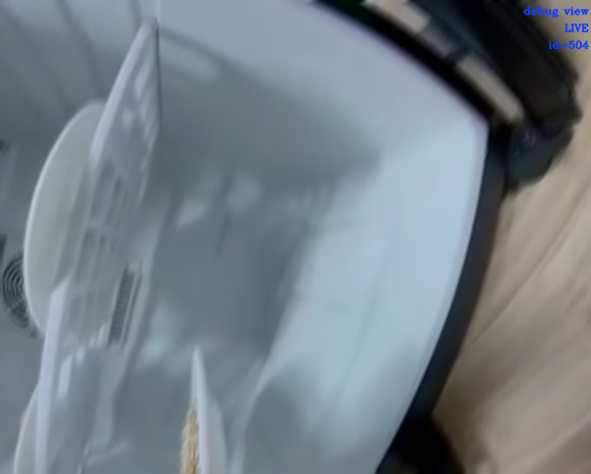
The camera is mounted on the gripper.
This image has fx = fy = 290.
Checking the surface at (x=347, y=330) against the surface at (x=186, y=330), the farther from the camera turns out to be the surface at (x=186, y=330).
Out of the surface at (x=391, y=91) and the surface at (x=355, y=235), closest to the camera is the surface at (x=391, y=91).
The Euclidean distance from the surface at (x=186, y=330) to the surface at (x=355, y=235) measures nineteen centimetres.
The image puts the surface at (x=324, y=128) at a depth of twenty-one centimetres.
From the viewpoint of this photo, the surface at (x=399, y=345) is fifteen centimetres away.
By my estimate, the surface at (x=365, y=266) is twenty-one centimetres from the camera.
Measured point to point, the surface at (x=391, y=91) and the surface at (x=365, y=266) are eleven centimetres apart.
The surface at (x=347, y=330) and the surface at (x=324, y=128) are thirteen centimetres apart.
